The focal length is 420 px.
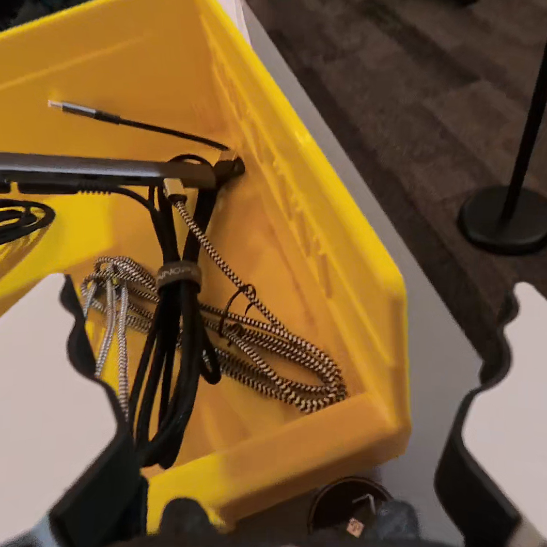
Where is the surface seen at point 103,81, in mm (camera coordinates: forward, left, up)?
(295, 114, 130)

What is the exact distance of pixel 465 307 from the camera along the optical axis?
98.8cm

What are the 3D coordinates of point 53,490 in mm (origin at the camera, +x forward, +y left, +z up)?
(63, 33, -33)

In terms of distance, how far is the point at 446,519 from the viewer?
0.145 m

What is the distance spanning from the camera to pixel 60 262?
278 mm

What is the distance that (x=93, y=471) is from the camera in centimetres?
6.6

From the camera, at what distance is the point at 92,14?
0.269 m

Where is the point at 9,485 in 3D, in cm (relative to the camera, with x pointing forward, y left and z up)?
(6.4, 4.0, -3.2)

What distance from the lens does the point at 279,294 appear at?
22.1 centimetres

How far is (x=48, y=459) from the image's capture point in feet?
0.222

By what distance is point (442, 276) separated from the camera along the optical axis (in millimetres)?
1057

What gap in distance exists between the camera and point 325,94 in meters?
1.709
